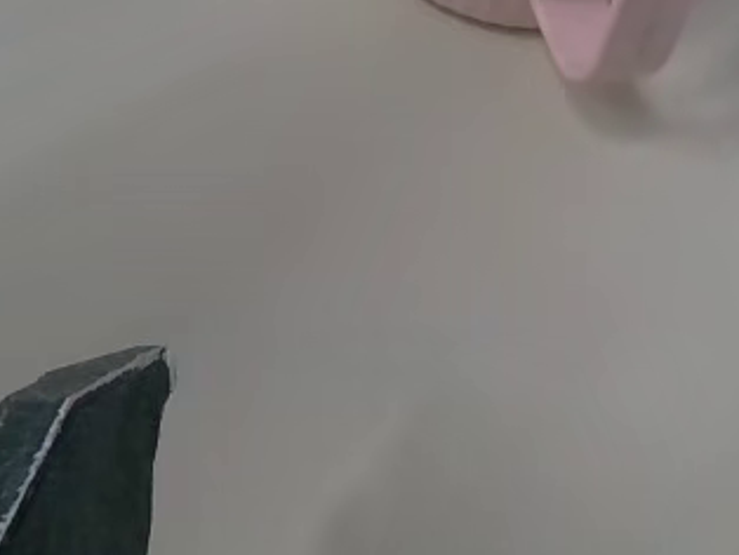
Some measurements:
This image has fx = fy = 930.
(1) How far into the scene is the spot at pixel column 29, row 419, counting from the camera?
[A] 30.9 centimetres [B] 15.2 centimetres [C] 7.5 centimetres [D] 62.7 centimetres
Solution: C
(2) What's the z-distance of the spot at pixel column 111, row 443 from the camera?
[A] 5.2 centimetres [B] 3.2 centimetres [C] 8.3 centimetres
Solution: C
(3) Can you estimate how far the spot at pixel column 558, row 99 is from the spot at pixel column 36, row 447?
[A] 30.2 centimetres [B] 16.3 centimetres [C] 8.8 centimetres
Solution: B
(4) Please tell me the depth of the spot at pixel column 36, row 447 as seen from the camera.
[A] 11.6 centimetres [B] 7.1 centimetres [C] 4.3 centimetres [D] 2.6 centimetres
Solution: B
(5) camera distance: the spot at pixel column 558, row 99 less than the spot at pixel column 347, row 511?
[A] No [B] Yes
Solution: A
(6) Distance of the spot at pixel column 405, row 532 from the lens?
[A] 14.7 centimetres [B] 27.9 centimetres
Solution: A
